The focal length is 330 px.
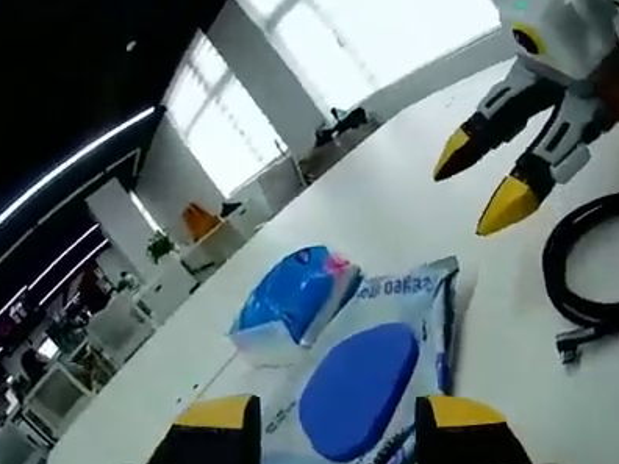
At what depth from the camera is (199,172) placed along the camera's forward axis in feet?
15.044

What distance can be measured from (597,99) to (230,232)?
3457 mm

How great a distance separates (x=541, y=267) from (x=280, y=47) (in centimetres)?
315.3

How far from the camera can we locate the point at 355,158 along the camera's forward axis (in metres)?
1.254

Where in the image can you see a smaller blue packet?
[285, 300]

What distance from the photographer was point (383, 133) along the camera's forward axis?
1.392 m

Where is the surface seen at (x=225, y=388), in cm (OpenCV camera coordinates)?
(-10.4, 18.4, 35.5)

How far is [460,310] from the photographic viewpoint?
22.9 centimetres

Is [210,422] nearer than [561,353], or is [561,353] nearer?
[210,422]

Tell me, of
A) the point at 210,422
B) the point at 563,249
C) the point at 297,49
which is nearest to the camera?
the point at 210,422

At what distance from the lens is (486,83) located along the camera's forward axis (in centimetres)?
100.5

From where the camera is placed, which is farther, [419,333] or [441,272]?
[441,272]

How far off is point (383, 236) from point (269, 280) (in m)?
0.183

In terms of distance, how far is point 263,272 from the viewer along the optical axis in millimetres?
691

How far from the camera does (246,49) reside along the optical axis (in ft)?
9.737

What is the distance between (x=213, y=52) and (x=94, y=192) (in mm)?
3074

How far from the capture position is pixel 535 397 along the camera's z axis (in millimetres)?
128

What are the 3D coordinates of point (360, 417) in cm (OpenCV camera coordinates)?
(3.0, 11.7, 18.2)
